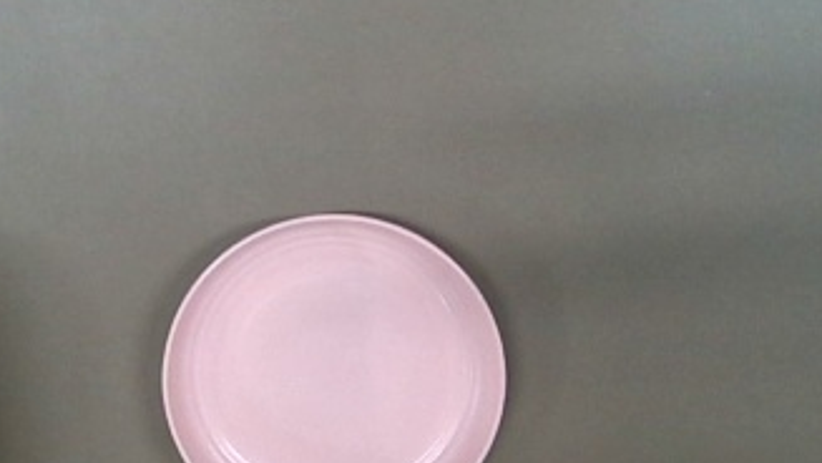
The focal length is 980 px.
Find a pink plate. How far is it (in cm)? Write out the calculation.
Pixel: (333, 378)
Opposite edges: (162, 379), (506, 379)
Apparent size = 506 - 162 = 344 px
True size ~ 20.2 cm
Distance from the camera = focal length * true size / apparent size = 980 * 20.2 / 344 = 57.5 cm
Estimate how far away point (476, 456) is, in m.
0.57
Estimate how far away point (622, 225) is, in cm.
56.9
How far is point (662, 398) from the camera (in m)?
0.58
